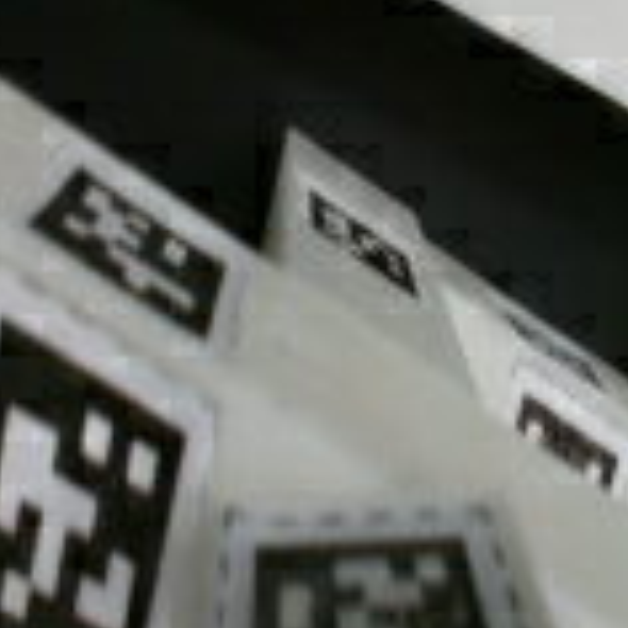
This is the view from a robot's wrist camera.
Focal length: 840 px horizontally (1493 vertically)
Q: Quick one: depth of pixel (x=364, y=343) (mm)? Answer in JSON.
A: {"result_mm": 109}
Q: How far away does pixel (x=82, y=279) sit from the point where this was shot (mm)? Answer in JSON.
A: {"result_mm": 83}
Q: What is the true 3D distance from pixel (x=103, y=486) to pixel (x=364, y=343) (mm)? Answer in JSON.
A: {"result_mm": 37}
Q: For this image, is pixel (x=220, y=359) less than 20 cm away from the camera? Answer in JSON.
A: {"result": true}
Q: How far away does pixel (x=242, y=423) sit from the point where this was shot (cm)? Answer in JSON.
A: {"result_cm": 8.5}
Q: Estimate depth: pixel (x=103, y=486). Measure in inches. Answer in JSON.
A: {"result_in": 3.4}
